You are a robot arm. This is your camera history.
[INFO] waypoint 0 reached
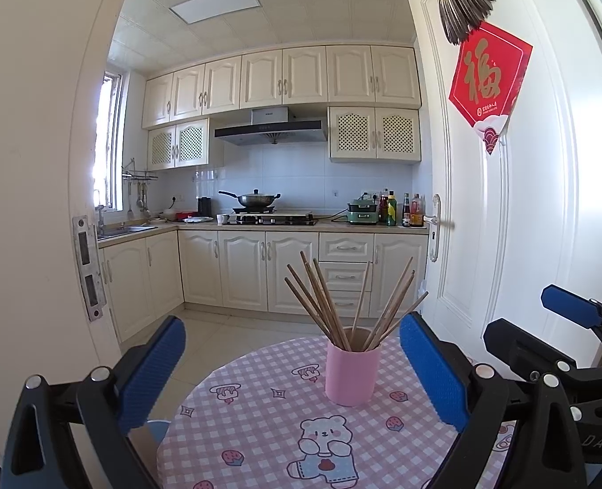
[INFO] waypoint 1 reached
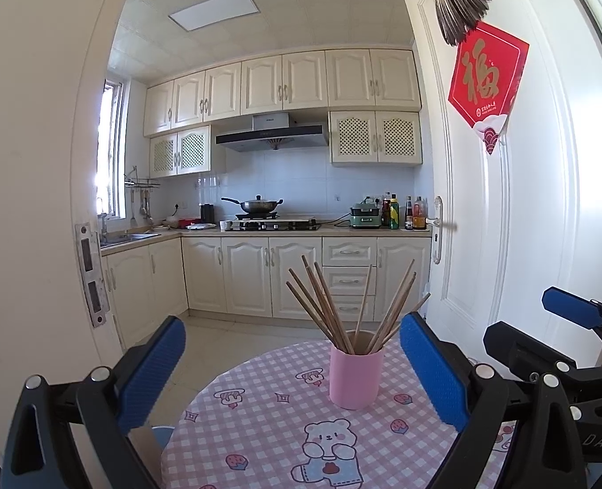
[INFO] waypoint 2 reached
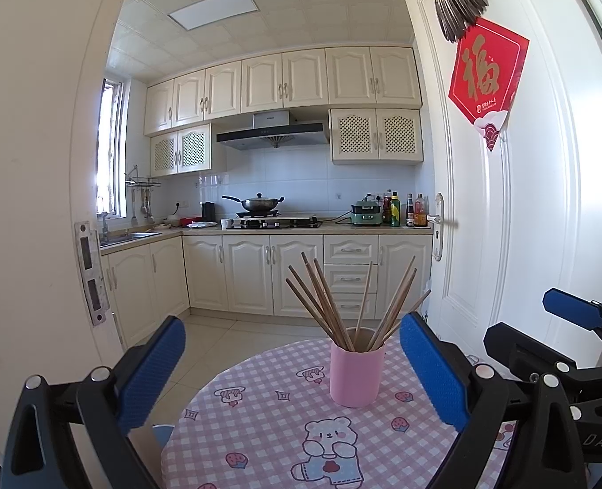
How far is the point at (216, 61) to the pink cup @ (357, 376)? approx 261.9 cm
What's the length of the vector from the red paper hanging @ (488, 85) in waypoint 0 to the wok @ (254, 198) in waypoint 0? Around 195.1 cm, point to point.
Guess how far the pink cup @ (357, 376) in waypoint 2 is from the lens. 35.2 cm.
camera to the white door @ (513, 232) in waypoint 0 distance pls Close to 50.3 cm.
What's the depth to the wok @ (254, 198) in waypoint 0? It's about 223.3 cm away.
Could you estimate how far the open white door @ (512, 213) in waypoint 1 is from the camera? I'd estimate 50.4 cm.
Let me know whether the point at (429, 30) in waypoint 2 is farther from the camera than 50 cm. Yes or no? yes
